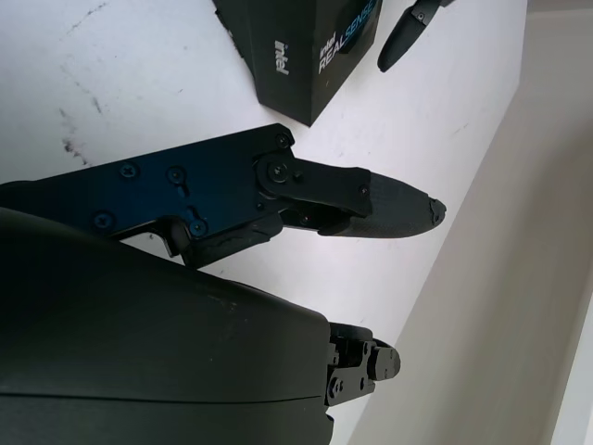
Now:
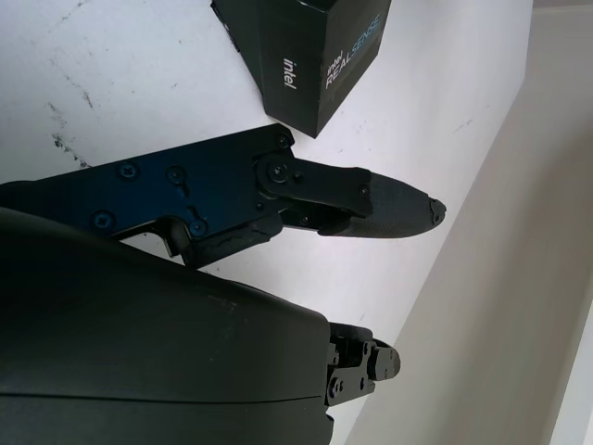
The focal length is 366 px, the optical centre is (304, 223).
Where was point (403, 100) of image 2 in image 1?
[402, 103]
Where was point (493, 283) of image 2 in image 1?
[491, 283]
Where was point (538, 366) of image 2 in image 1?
[537, 365]
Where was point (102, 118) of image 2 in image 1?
[110, 122]
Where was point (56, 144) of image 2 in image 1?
[66, 149]
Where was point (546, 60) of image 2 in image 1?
[542, 62]
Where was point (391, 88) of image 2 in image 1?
[390, 91]
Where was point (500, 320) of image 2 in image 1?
[499, 320]
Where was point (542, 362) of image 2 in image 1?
[540, 362]
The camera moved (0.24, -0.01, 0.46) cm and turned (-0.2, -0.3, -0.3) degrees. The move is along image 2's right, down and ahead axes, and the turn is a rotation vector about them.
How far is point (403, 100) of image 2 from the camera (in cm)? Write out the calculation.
In image 1: (402, 103)
Lens distortion: small
Corrected for the turn = (402, 103) rotated by (0.2, 0.3, 0.3) degrees = (405, 102)
Disparity in x = 405 − 403 = 2 px, too small to triangulate
Estimated depth ≈ 39.9 cm
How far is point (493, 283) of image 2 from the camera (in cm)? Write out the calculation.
In image 1: (491, 283)
Lens distortion: small
Corrected for the turn = (491, 283) rotated by (0.2, 0.3, 0.3) degrees = (493, 283)
Disparity in x = 493 − 493 = 0 px, too small to triangulate
Estimated depth ≈ 89.5 cm
